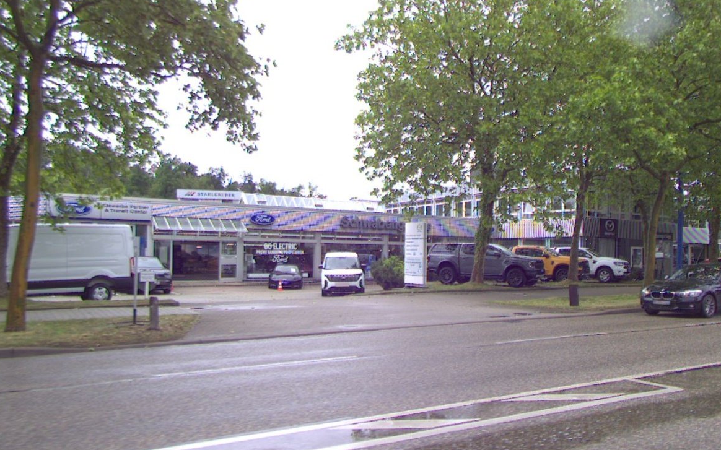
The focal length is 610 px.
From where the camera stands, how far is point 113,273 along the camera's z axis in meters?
19.6

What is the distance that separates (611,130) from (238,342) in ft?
41.0

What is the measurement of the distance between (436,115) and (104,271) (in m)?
13.8

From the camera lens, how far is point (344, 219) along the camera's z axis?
38.2 meters

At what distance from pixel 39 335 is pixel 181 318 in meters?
3.02

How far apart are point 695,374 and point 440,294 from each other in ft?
43.5

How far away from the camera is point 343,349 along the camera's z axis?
31.3ft

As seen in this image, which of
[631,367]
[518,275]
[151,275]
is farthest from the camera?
[518,275]

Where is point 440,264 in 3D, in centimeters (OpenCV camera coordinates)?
(370, 177, 2826)

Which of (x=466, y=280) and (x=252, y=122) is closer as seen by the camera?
(x=252, y=122)

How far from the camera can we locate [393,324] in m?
13.0

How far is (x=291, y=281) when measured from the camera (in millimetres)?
31960

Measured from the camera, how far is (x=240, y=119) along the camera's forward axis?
12.5 metres

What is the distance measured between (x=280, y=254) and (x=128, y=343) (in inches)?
1012

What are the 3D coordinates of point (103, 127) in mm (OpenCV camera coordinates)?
(-7556, -2740, 18100)

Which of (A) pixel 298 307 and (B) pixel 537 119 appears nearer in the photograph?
(A) pixel 298 307

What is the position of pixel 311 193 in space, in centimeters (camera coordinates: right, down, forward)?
(-388, -238, 4854)

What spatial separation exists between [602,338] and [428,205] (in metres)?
41.6

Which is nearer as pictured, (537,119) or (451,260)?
(537,119)

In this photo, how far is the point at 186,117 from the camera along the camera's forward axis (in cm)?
1424

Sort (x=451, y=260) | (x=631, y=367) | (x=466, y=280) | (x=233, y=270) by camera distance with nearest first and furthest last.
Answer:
(x=631, y=367) < (x=466, y=280) < (x=451, y=260) < (x=233, y=270)

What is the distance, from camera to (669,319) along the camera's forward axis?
46.5ft

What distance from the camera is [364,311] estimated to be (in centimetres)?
1535
